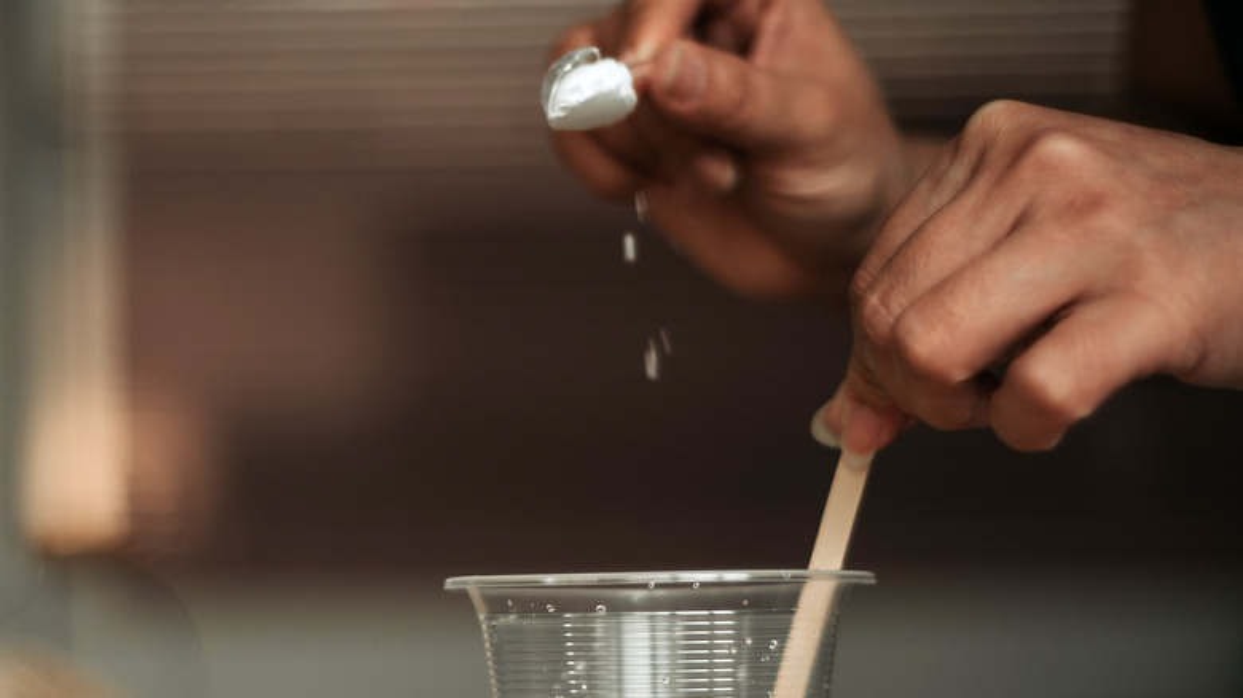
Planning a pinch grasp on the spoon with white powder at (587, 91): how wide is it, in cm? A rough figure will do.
2 centimeters.
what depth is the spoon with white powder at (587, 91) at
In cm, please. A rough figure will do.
46 centimeters.
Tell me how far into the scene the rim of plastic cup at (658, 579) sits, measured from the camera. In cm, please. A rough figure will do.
38 centimeters.
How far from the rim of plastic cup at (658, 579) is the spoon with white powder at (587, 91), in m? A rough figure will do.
0.13 meters.
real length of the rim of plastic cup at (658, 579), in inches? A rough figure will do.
3 inches.
